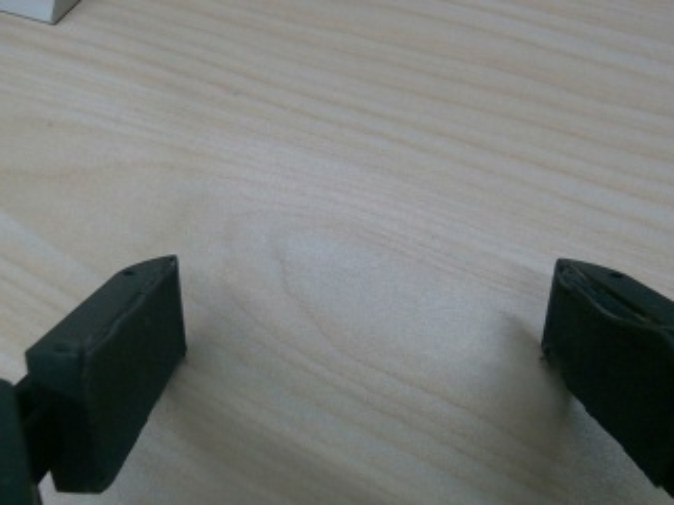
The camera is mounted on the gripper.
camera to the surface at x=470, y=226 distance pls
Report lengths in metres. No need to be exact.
~0.12 metres
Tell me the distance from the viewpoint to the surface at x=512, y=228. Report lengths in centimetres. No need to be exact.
~12 centimetres
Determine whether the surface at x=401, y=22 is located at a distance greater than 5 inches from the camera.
yes
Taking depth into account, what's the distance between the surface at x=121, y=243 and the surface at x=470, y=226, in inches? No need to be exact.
~4 inches
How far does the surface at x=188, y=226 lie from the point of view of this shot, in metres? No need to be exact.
~0.12 metres
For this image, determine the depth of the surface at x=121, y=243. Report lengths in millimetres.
~114 millimetres
